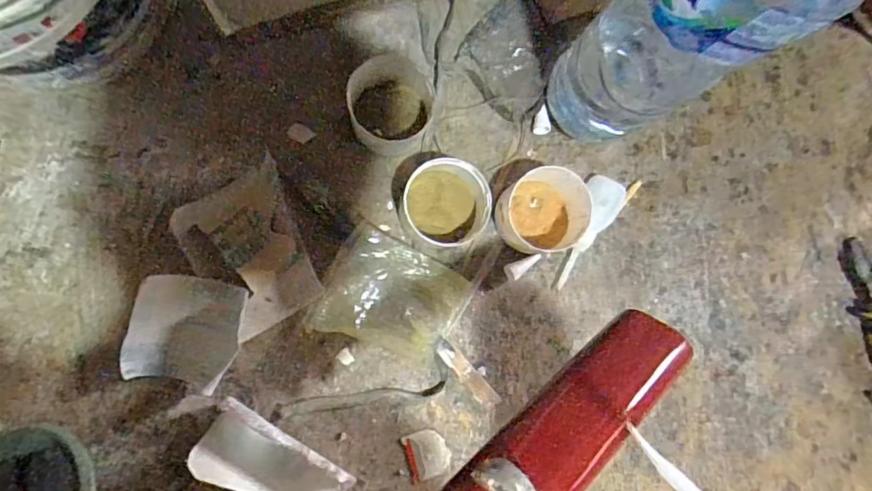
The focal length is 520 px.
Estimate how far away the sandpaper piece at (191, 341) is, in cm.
39.7
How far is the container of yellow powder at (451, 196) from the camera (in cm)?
41.5
